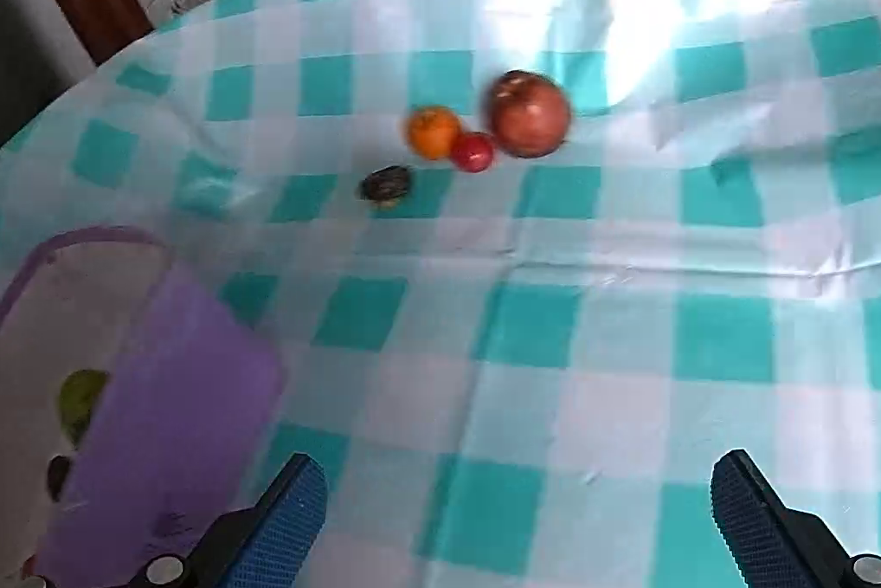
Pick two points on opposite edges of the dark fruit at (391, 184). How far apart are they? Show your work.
Real size ≈ 4.1 cm
Endpoints: (360, 195), (412, 178)
Size in the image = √((412 - 360)² + (195 - 178)²) = 55 px
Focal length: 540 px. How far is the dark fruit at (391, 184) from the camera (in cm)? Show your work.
Distance = focal length · real size / size in the image = 540 · 4.1 / 55 = 40.3 cm
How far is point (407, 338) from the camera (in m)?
0.321
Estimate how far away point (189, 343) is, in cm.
23.9
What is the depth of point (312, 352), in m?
0.330
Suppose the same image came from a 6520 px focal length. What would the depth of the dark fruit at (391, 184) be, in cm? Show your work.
Distance = focal length · real size / size in the image = 6520 · 4.1 / 55 = 486.0 cm
